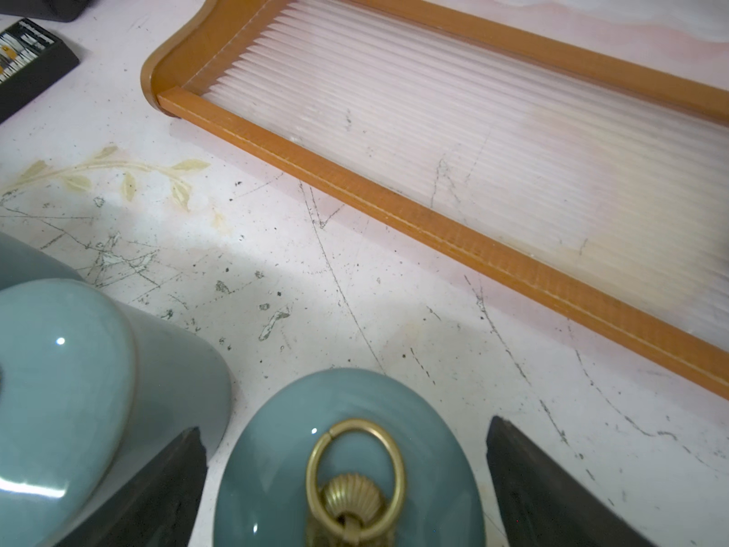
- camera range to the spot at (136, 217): 8.2 in
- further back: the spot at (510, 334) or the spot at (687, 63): the spot at (687, 63)
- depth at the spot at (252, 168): 8.7 in
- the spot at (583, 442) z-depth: 6.4 in
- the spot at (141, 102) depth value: 9.7 in
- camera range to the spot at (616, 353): 7.0 in
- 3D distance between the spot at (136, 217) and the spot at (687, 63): 17.3 in
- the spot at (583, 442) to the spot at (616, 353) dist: 1.9 in
